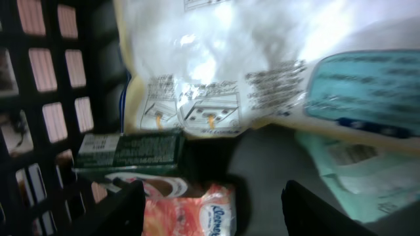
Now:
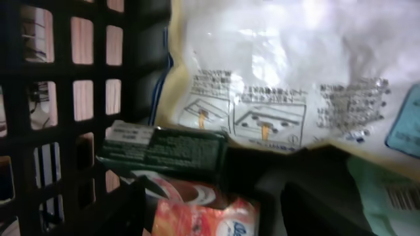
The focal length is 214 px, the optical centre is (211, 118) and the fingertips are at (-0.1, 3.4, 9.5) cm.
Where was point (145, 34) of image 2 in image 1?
[104, 52]
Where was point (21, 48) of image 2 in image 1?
out of view
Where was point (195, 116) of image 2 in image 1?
[152, 119]
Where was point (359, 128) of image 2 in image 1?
[284, 104]
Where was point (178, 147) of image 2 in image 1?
[141, 148]
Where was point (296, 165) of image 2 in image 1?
[257, 145]
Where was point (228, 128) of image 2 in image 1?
[180, 123]
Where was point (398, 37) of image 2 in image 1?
[302, 23]
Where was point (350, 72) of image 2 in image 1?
[267, 59]
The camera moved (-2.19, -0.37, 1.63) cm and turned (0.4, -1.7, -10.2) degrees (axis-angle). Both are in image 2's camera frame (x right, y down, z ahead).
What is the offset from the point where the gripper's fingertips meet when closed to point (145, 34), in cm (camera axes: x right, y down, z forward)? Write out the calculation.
Match in image 1: (104, 52)
Lens distortion: small
Without the rotation = (104, 52) rotated by (-0.4, 1.7, 10.2) degrees = (125, 37)
Parallax in x = 125 - 145 = -20 px
Pixels from centre = 125 - 211 = -86 px
Depth = (focal length * move right - pixels from centre * move ahead) / parallax = (214 * (-2.19) - (-86) * 1.63) / (-20) = (-468.66 - (-140.18)) / (-20) = -328.48 / (-20) = 16.4 cm
Right of the camera = (x - centre x) * depth / focal length = (145 - 211) * 16.4 / 214 = -5.1 cm
Down from the camera = (y - centre y) * depth / focal length = (34 - 118) * 16.4 / 214 = -6.4 cm
From the fingertips = (right, down, depth) - fingertips = (-5.1, -6.4, 16.4) - (-0.1, 3.4, 9.5) = (-5.0, -9.8, 6.9) cm
Would closing now pinch that exact spot? no
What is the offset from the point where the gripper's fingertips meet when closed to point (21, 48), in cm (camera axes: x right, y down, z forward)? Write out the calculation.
Match in image 1: out of view, so can't triangulate
Depth ≈ 9.7 cm
Right of the camera ≈ -8.8 cm
Down from the camera ≈ -3.2 cm
From the fingertips = (right, down, depth) - fingertips = (-8.8, -3.2, 9.7) - (-0.1, 3.4, 9.5) = (-8.7, -6.6, 0.2) cm
Would closing now pinch that exact spot? no
